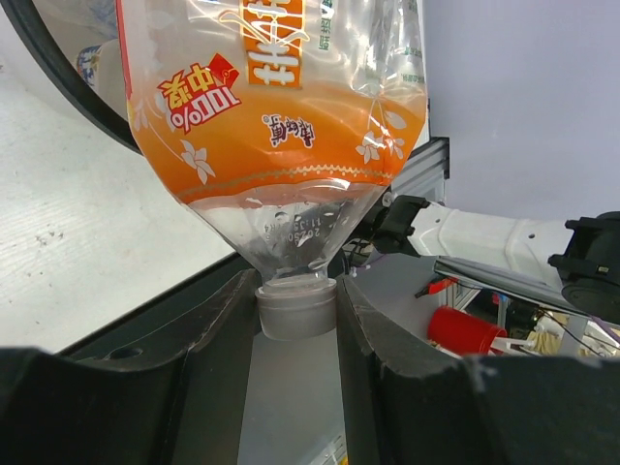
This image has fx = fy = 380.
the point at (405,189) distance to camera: 76.0 centimetres
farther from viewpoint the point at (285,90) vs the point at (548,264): the point at (548,264)
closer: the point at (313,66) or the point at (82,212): the point at (313,66)
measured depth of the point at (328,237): 12.3 centimetres
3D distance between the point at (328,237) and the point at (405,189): 67.0 centimetres
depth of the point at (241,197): 11.2 centimetres
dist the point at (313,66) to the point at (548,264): 39.5 centimetres
